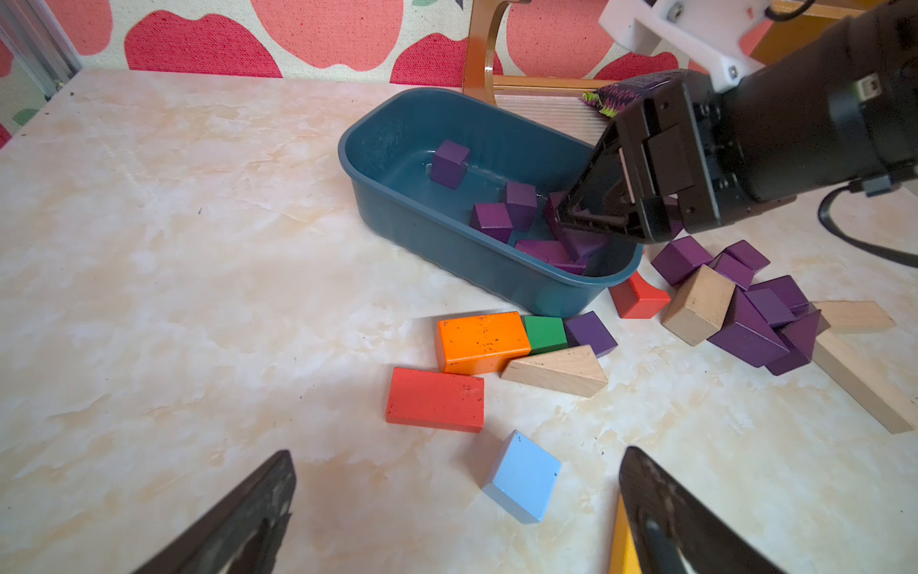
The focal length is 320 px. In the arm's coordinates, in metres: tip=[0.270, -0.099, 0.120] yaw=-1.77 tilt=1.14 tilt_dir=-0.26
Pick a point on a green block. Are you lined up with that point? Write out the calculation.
Green block: pixel (546, 336)
Going straight down, the gripper lands at: (428, 503)
Error right in the image ≈ 0.081 m
Error up in the image ≈ 0.096 m
Image right, in the arm's axes = (cos(yaw), sin(yaw)) = (cos(-1.77), sin(-1.77)) = (-0.198, -0.980)
Image up, in the arm's axes = (-sin(yaw), cos(yaw)) = (0.980, -0.198)
Move = error right × image right + error up × image up = 0.081 × (-0.198, -0.980) + 0.096 × (0.980, -0.198) = (0.078, -0.098) m
Target = tip + move = (0.270, -0.099) + (0.078, -0.098) = (0.348, -0.197) m
Length of the move = √(0.078² + (-0.098)²) = 0.125 m
Lined up (within 0.02 m)? 0.125 ≥ 0.02, so no
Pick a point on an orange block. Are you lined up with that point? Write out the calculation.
Orange block: pixel (479, 343)
Going straight down, the gripper lands at: (428, 503)
Error right in the image ≈ 0.028 m
Error up in the image ≈ 0.080 m
Image right, in the arm's axes = (cos(yaw), sin(yaw)) = (cos(-1.77), sin(-1.77)) = (-0.198, -0.980)
Image up, in the arm's axes = (-sin(yaw), cos(yaw)) = (0.980, -0.198)
Move = error right × image right + error up × image up = 0.028 × (-0.198, -0.980) + 0.080 × (0.980, -0.198) = (0.073, -0.043) m
Target = tip + move = (0.270, -0.099) + (0.073, -0.043) = (0.343, -0.142) m
Length of the move = √(0.073² + (-0.043)²) = 0.085 m
Lined up (within 0.02 m)? 0.085 ≥ 0.02, so no
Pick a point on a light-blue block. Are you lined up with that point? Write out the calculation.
Light-blue block: pixel (524, 471)
Going straight down, the gripper lands at: (428, 503)
Error right in the image ≈ 0.049 m
Error up in the image ≈ 0.012 m
Image right, in the arm's axes = (cos(yaw), sin(yaw)) = (cos(-1.77), sin(-1.77)) = (-0.198, -0.980)
Image up, in the arm's axes = (-sin(yaw), cos(yaw)) = (0.980, -0.198)
Move = error right × image right + error up × image up = 0.049 × (-0.198, -0.980) + 0.012 × (0.980, -0.198) = (0.002, -0.050) m
Target = tip + move = (0.270, -0.099) + (0.002, -0.050) = (0.272, -0.149) m
Length of the move = √(0.002² + (-0.050)²) = 0.050 m
Lined up (within 0.02 m)? 0.050 ≥ 0.02, so no
